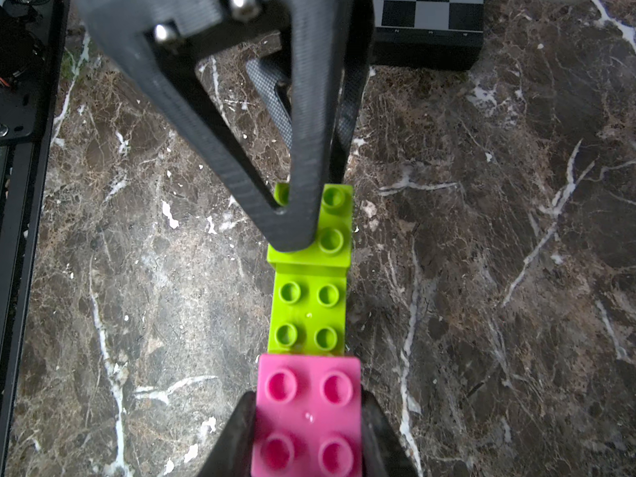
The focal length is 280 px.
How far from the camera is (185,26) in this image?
67 millimetres

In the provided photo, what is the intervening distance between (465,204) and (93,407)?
1.201 feet

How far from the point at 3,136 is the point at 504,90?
0.528 meters

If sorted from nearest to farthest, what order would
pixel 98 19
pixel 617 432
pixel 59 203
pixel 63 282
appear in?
pixel 98 19, pixel 617 432, pixel 63 282, pixel 59 203

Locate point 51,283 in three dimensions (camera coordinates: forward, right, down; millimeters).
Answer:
(252, -257, 40)

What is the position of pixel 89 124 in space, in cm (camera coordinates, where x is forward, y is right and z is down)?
(29.7, -25.5, -11.7)

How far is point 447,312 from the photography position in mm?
236

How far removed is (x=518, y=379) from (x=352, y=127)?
0.730ft

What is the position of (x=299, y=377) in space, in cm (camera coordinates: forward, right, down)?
(8.4, -0.6, 4.0)

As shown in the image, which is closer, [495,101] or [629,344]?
[629,344]

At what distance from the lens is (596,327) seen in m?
0.230

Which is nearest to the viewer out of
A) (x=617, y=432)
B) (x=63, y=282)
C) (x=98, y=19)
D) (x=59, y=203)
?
(x=98, y=19)

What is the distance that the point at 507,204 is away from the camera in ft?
0.848

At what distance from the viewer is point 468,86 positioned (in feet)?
0.957

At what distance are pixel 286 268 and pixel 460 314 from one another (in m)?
0.190

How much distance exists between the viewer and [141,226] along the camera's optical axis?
0.264 m

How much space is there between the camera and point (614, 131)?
0.274 m

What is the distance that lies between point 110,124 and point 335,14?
0.340 meters

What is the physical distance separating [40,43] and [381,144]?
41.1cm

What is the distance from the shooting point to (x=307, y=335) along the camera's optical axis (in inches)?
4.10

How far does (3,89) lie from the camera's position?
11.78 inches

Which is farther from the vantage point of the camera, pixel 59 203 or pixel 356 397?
pixel 59 203

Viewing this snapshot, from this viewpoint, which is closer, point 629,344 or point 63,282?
point 629,344
